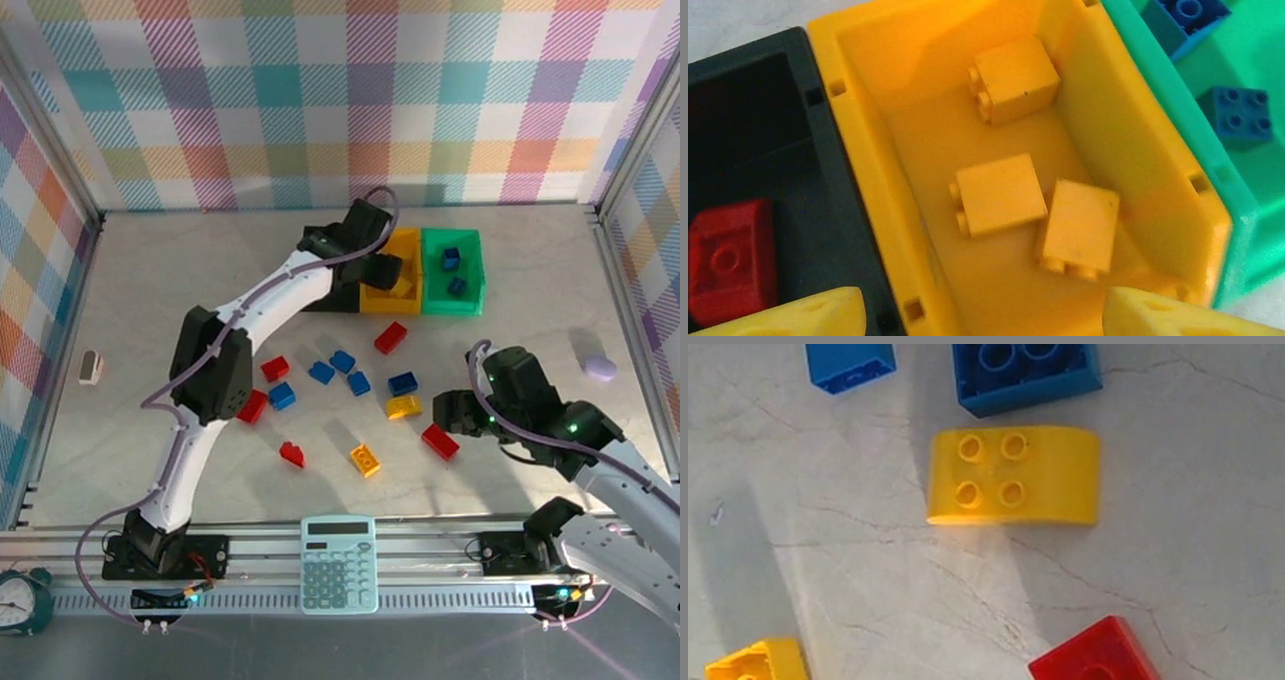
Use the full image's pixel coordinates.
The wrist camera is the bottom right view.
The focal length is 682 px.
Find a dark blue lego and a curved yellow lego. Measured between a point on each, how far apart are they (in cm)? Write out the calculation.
Dark blue lego: pixel (1024, 349), depth ≈ 23.2 cm
Curved yellow lego: pixel (1012, 478), depth ≈ 22.9 cm
Offset across the image ≈ 4.4 cm
Depth offset = 23.2 − 22.9 = 0.3 cm
Distance = √(offset across the image² + depth offset²) = √(4.4² + 0.3²) = 4.4 cm
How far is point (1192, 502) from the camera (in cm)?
22.5
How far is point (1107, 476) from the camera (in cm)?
23.7
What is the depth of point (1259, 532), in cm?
21.6
